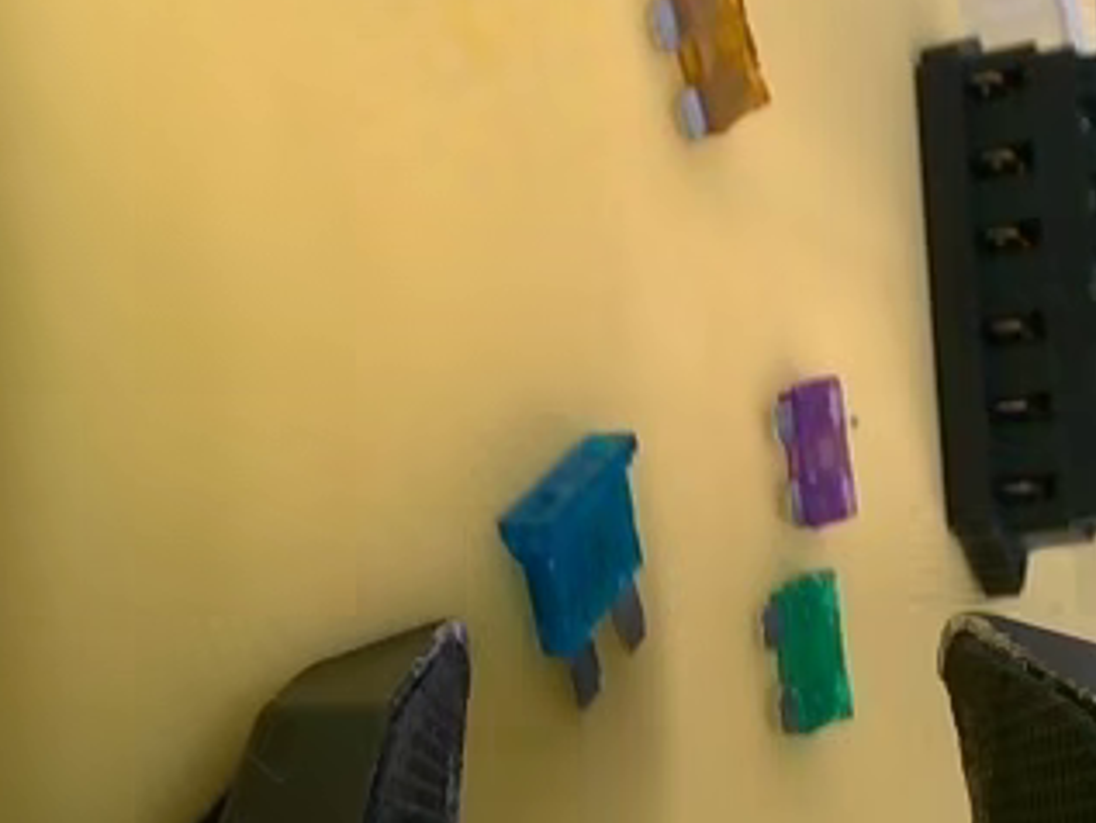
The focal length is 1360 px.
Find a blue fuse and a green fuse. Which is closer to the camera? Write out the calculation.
Blue fuse: pixel (572, 527), depth ≈ 11.3 cm
Green fuse: pixel (803, 610), depth ≈ 16.3 cm
Compare the depths: 11.3 < 16.3
Closer to the camera: blue fuse
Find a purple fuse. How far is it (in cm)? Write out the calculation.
Location: (810, 406)
Edges: (803, 380), (826, 523)
Size in the image = √((826 − 803)² + (523 − 380)²) = 145 px
Real size ≈ 1.9 cm
Depth = focal length × real size / size in the image = 1360 × 1.9 / 145 = 17.8 cm
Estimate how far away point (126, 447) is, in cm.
7.7
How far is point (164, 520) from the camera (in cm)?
7.9
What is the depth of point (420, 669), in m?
0.084
